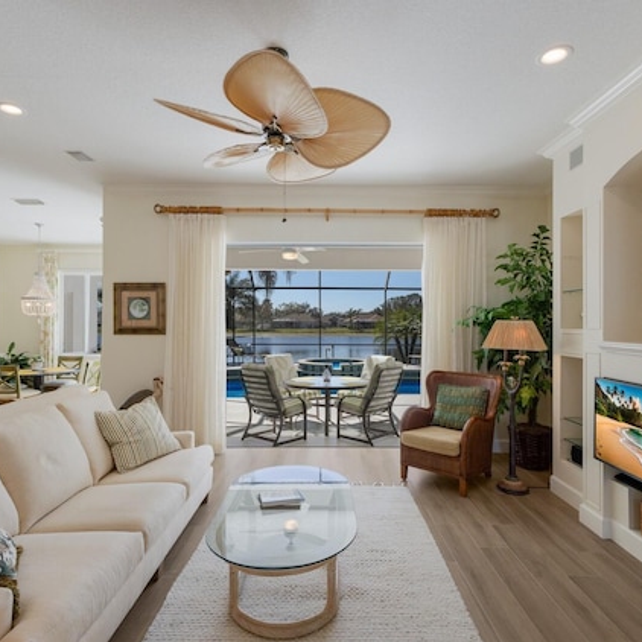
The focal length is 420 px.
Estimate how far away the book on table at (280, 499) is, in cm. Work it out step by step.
Edges: (257, 499), (304, 498)
Actual span ≈ 28.6 cm
Apparent span = √((304 − 257)² + (499 − 498)²) = 47 px
Depth = focal length × actual span ÷ apparent span = 420 × 28.6 ÷ 47 = 255.6 cm
